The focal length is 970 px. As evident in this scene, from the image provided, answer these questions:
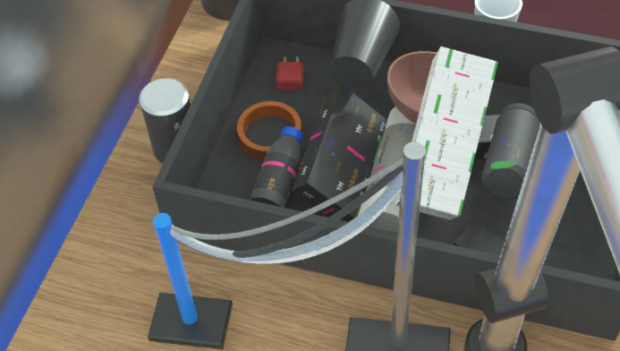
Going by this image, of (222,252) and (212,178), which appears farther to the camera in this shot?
(212,178)

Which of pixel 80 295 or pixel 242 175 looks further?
pixel 242 175

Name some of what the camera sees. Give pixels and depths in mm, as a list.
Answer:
- bottle [279, 169]: 1302 mm
- box [451, 128]: 1175 mm

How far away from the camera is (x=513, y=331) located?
110.1 centimetres

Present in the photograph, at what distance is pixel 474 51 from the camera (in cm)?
141.8

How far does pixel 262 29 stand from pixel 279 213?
0.427 metres

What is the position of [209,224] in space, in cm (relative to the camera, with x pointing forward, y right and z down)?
(125.2, -13.0, 6.3)

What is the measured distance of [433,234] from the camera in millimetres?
1299

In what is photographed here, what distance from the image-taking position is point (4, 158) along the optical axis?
1161mm

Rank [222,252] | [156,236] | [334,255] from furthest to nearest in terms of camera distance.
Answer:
[156,236] > [334,255] > [222,252]

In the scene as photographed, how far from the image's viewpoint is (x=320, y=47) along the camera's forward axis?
4.947 feet

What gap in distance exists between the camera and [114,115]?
144.3 cm

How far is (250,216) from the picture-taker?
47.55 inches

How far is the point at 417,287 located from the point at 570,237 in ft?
0.746

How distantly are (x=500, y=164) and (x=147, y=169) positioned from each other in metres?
0.504

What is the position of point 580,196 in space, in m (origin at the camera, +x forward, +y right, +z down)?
(1.327, 0.373, 0.029)

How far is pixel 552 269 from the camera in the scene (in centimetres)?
112.7

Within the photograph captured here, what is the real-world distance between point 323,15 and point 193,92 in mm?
228
